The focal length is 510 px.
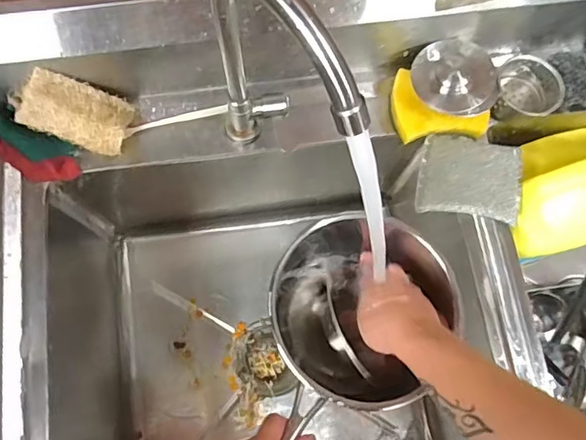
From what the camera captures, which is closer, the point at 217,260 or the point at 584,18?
the point at 584,18

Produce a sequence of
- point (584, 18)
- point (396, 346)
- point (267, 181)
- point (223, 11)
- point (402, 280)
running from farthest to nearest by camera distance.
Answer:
point (267, 181), point (584, 18), point (402, 280), point (396, 346), point (223, 11)

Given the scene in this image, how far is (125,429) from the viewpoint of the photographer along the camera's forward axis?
729 millimetres

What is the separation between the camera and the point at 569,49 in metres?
0.619

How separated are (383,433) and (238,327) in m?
0.264

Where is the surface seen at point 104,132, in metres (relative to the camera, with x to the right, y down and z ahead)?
(-0.198, -0.092, 0.531)

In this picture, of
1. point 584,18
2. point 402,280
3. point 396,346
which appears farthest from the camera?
point 584,18

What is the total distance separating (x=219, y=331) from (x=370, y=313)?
0.344m

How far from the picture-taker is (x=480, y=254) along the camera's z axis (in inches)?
21.64

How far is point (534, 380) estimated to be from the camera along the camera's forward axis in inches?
20.60

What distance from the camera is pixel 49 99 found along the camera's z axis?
1.640 feet

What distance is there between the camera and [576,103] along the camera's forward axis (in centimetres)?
57.3

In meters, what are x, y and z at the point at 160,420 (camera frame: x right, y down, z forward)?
(-0.197, 0.297, 0.754)

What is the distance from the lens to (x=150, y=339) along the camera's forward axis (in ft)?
2.552

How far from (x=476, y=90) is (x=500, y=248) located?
17.2 cm

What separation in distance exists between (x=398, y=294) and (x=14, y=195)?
0.425 metres

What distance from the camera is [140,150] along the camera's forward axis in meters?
0.576

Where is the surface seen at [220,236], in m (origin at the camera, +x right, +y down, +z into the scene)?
(-0.121, 0.028, 0.837)

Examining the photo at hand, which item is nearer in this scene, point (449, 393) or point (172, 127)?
point (449, 393)

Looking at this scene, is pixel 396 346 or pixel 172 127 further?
pixel 172 127

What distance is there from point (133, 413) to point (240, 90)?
51.3cm

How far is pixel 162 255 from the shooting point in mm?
814

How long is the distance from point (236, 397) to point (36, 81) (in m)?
0.510
